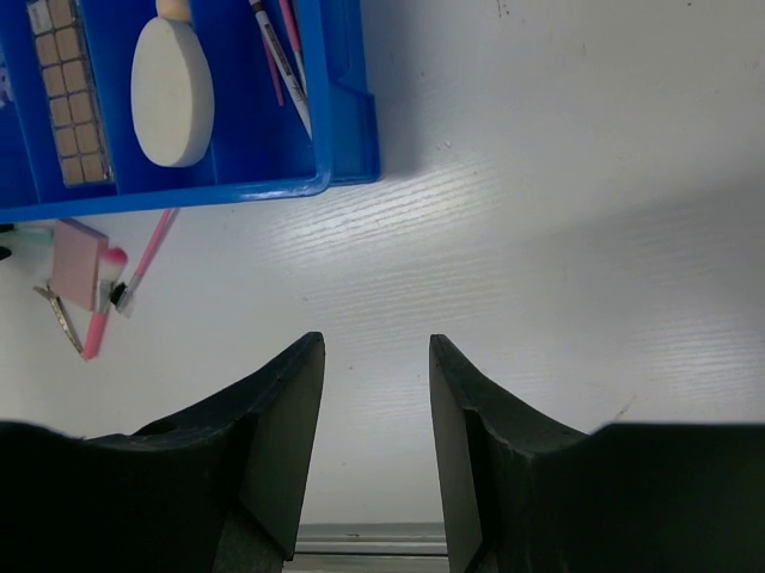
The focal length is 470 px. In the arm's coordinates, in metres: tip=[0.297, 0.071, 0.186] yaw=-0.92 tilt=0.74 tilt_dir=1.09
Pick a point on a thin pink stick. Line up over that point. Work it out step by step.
Thin pink stick: pixel (269, 56)
Where the gripper would land: (481, 259)
Gap right in the picture ≈ -0.141 m
Gap up in the picture ≈ 0.131 m
Picture right, in the arm's axes = (cos(yaw), sin(yaw)) = (cos(-0.92), sin(-0.92)) = (0.606, -0.796)
Picture up, in the arm's axes = (-sin(yaw), cos(yaw)) = (0.796, 0.606)
Move = gap right × picture right + gap up × picture up = -0.141 × (0.606, -0.796) + 0.131 × (0.796, 0.606) = (0.019, 0.192) m
Target = tip + move = (0.297, 0.071) + (0.019, 0.192) = (0.316, 0.263) m
Distance to move = √(0.019² + 0.192²) = 0.193 m
Already lined up (within 0.02 m)? 0.193 ≥ 0.02, so no
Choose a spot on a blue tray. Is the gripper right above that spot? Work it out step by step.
Blue tray: pixel (261, 155)
Where the gripper would land: (481, 259)
Gap right in the picture ≈ -0.148 m
Gap up in the picture ≈ 0.067 m
Picture right, in the arm's axes = (cos(yaw), sin(yaw)) = (cos(-0.92), sin(-0.92)) = (0.606, -0.796)
Picture up, in the arm's axes = (-sin(yaw), cos(yaw)) = (0.796, 0.606)
Move = gap right × picture right + gap up × picture up = -0.148 × (0.606, -0.796) + 0.067 × (0.796, 0.606) = (-0.036, 0.158) m
Target = tip + move = (0.297, 0.071) + (-0.036, 0.158) = (0.261, 0.229) m
Distance to move = √((-0.036)² + 0.158²) = 0.162 m
Lined up (within 0.02 m)? 0.162 ≥ 0.02, so no
